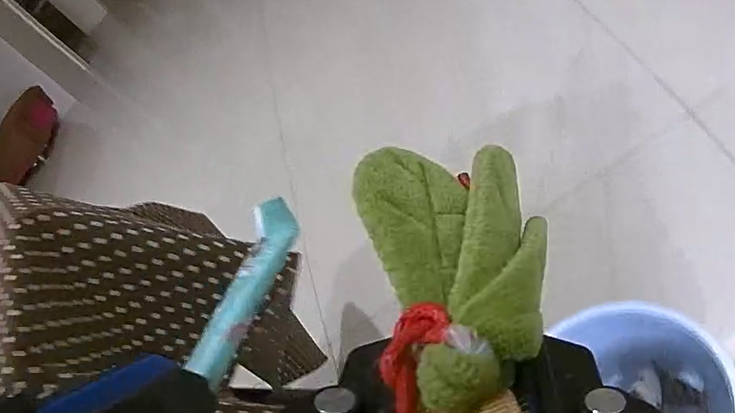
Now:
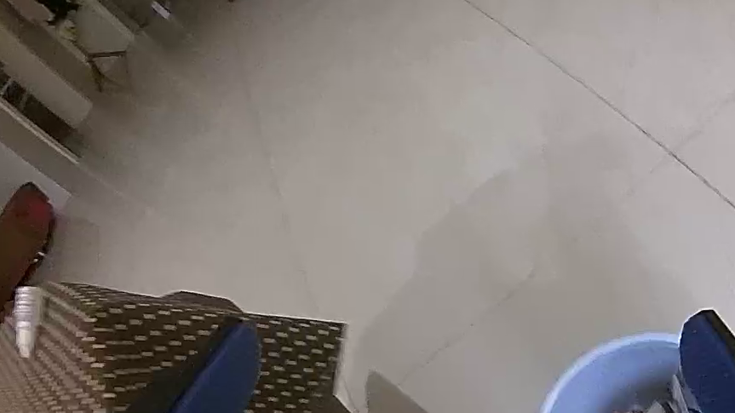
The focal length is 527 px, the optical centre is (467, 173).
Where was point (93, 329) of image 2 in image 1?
[16, 236]
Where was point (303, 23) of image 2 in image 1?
out of view
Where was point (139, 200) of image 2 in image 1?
[142, 109]
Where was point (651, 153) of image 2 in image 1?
[668, 110]
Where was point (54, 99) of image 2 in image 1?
[70, 5]
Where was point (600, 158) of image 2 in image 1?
[614, 108]
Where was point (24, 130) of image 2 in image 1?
[36, 35]
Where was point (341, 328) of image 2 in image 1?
[300, 258]
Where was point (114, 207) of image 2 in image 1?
[118, 115]
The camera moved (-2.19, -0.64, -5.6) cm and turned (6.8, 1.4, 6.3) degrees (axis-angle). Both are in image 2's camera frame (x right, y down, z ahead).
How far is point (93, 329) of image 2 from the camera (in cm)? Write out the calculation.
Match in image 1: (16, 236)
Lens distortion: too large to triangulate
Estimated depth ≈ 27.2 cm
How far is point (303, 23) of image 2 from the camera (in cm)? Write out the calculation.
Match in image 1: out of view, so can't triangulate
Estimated depth ≈ 207.4 cm
